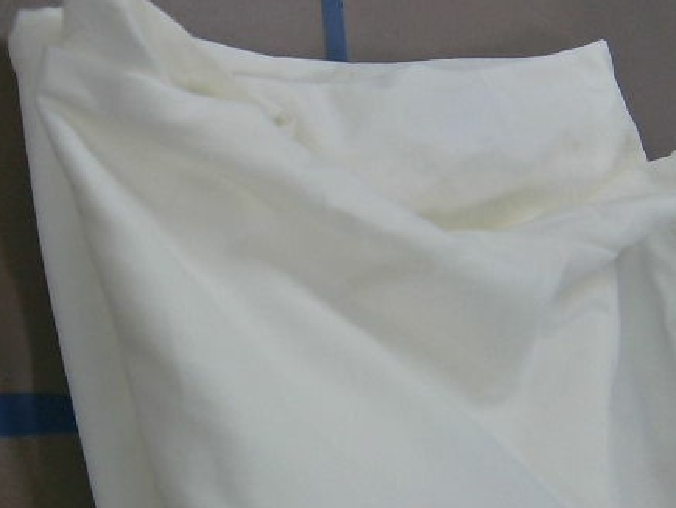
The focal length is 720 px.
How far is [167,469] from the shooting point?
16.5 centimetres

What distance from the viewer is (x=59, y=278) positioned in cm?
17.2

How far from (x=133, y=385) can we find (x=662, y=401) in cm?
24.7

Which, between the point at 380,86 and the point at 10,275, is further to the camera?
the point at 380,86

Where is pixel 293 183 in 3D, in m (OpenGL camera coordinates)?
(-0.012, 0.019, -0.192)

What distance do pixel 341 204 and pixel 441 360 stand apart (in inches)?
2.54

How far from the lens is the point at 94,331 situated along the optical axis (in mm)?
173

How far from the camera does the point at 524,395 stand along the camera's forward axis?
259 mm

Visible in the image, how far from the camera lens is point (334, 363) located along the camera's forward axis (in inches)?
7.81

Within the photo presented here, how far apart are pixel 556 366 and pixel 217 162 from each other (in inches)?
6.22

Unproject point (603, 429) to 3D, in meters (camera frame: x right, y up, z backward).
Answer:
(0.102, -0.068, -0.282)

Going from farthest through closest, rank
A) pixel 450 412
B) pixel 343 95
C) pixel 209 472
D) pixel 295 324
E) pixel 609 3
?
pixel 609 3, pixel 343 95, pixel 450 412, pixel 295 324, pixel 209 472

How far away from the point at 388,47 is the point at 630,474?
19.7 cm

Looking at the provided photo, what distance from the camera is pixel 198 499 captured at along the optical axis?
16.4cm

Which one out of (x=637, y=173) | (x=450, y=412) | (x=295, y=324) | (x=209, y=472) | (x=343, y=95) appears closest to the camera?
(x=209, y=472)

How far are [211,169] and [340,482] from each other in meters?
0.088

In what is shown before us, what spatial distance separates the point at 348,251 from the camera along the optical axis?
20.2cm

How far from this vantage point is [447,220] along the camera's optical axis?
26.4cm

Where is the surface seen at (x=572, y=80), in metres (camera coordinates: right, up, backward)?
(0.104, 0.077, -0.329)

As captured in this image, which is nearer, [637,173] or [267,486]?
[267,486]

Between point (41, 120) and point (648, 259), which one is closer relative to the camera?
point (41, 120)

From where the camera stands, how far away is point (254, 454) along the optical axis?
0.172 meters
